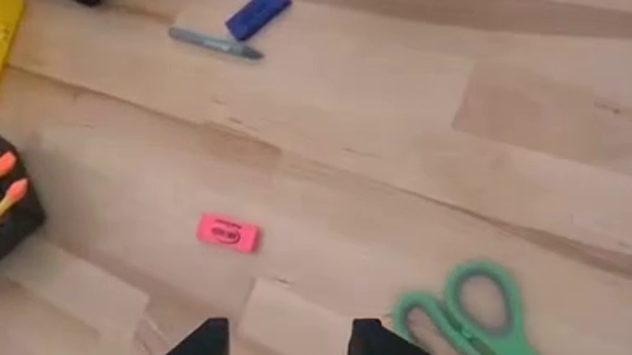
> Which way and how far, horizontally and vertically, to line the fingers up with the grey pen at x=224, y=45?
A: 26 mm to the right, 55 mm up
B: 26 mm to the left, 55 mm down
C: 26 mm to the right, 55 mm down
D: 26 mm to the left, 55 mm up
D
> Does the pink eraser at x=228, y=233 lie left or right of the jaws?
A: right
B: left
B
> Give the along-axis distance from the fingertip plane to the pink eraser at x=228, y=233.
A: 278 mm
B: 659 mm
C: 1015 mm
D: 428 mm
A
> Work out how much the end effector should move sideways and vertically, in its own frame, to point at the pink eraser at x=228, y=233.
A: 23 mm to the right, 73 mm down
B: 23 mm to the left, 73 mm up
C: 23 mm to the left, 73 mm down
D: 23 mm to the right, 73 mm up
C
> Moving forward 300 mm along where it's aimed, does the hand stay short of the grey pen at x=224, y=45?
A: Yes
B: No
A
